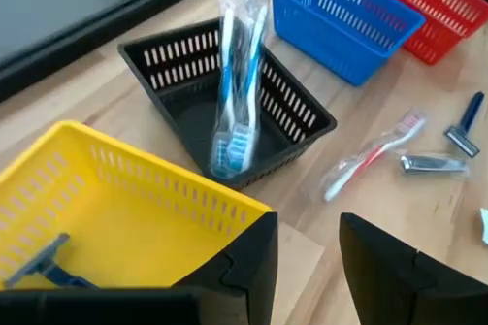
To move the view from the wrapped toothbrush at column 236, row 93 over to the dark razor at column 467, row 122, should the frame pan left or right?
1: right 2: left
1
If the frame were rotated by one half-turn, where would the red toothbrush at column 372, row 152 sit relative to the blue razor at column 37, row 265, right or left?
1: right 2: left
2
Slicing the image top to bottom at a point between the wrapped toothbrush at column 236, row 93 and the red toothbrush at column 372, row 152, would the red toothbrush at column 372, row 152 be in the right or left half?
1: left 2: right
2
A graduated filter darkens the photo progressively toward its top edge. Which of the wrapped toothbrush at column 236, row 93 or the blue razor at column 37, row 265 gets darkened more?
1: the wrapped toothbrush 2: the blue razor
1
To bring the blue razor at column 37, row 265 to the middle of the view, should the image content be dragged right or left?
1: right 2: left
1
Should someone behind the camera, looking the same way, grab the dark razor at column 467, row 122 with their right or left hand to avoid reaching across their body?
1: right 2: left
1
